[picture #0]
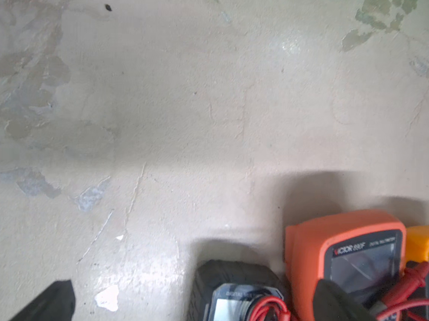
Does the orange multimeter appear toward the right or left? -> right
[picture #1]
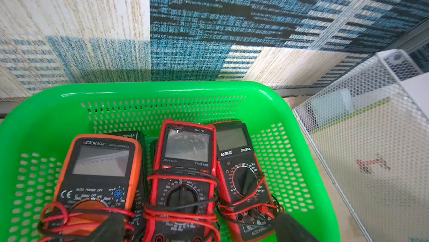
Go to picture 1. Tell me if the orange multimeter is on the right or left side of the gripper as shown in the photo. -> left
